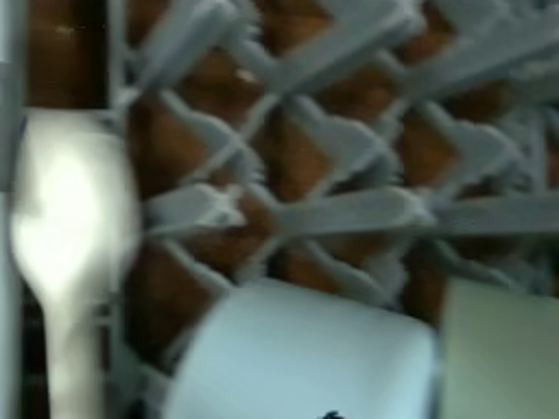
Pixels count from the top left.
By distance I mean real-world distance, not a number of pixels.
Going straight from pixel (536, 171) to pixel (195, 18) covers 7 in.
Looking at pixel (195, 18) and pixel (134, 55), the camera sits closer to pixel (195, 18).
In terms of distance to the camera, between pixel (457, 385) and pixel (536, 171) the larger belongs to pixel (536, 171).
Seen from the camera, pixel (167, 90) lies at a depth of 10 in.
Pixel (387, 280) appears at a camera distance of 11 in.
The segment joining pixel (134, 55) and pixel (387, 280) has a length of 5 in.
From the viewpoint of this photo, pixel (374, 319) is 7 in away.
The vector from pixel (374, 319) to pixel (457, 385) has a length of 1 in.
